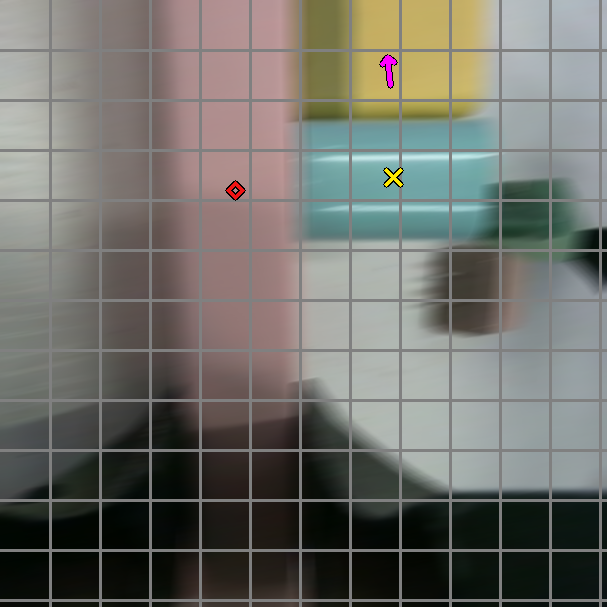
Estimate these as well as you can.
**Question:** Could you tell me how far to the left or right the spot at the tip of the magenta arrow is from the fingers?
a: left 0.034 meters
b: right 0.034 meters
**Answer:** b

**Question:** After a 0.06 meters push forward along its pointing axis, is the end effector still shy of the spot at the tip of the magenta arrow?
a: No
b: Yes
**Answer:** a

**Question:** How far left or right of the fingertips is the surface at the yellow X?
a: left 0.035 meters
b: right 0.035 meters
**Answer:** b

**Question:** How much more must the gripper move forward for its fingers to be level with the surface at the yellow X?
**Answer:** 0.015 meters

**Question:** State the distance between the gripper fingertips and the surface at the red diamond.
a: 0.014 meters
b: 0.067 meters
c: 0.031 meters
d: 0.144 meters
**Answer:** b

